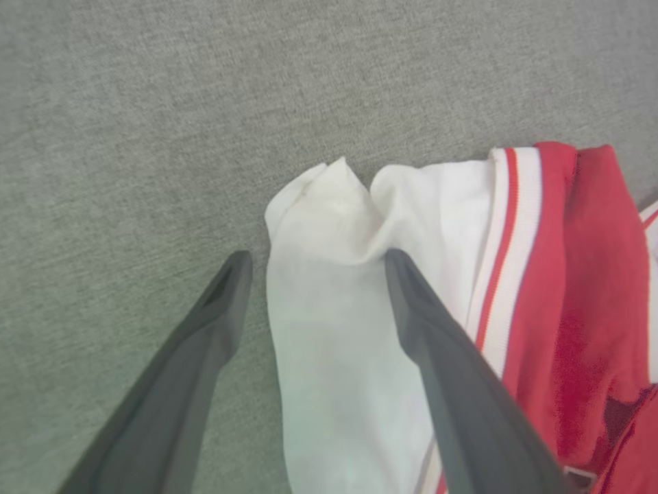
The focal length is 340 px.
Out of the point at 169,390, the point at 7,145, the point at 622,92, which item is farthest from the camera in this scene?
the point at 622,92

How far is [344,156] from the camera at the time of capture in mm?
124

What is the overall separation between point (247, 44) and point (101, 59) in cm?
4.8

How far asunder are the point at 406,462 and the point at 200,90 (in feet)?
0.492

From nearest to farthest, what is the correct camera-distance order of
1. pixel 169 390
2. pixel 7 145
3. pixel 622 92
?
pixel 169 390, pixel 7 145, pixel 622 92

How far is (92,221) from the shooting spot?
104 mm

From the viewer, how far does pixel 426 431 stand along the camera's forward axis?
12.2 centimetres

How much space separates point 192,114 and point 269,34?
41 millimetres

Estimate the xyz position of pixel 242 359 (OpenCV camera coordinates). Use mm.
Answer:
(-30, 38, 115)

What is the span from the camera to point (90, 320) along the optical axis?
0.342 ft

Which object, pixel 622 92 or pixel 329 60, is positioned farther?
pixel 622 92

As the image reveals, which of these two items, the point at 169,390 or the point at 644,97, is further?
the point at 644,97

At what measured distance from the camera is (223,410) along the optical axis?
4.50 inches

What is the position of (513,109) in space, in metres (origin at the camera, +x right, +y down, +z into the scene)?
(0.082, -0.061, 0.145)

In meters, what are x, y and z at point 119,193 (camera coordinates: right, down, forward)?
(-0.068, -0.017, 0.106)

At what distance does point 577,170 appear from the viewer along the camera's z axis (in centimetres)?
12.1

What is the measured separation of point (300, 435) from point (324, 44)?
0.141m

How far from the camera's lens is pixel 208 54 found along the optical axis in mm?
114

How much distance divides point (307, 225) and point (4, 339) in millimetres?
99

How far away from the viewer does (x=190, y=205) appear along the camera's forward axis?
111 mm

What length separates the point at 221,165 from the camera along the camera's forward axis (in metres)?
0.114

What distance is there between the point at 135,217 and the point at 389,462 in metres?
0.119
